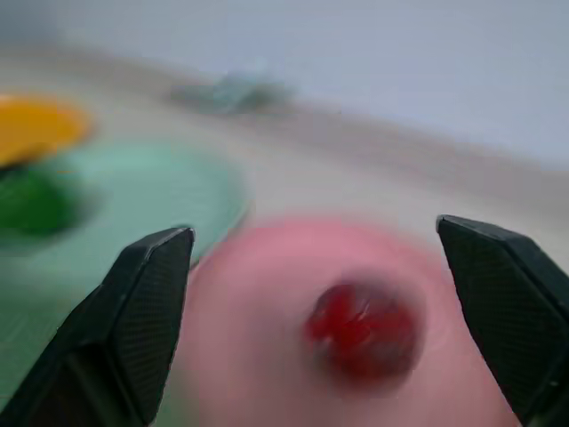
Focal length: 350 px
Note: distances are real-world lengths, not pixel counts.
(1) How far does the spot at pixel x=544, y=262 sit from the spot at pixel x=118, y=333? A rough figure will do.
Solution: 79 millimetres
(2) How far does the spot at pixel x=554, y=408 sit from the spot at pixel x=524, y=353? A rough figure will do.
Solution: 9 millimetres
(3) How far does the spot at pixel x=519, y=319 sit from the spot at pixel x=57, y=198? A rough figure will do.
Solution: 259 millimetres
(4) Ranking the spot at pixel x=57, y=198 and the spot at pixel x=524, y=353 by distance from the camera, which comes out farther?
Solution: the spot at pixel x=57, y=198
(5) What's the distance from my viewpoint to the spot at pixel x=104, y=352? A rough figure will do.
Solution: 56 millimetres
